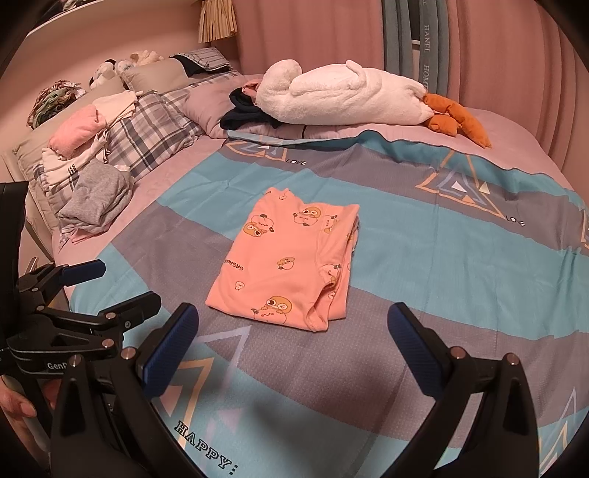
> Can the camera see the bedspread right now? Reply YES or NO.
YES
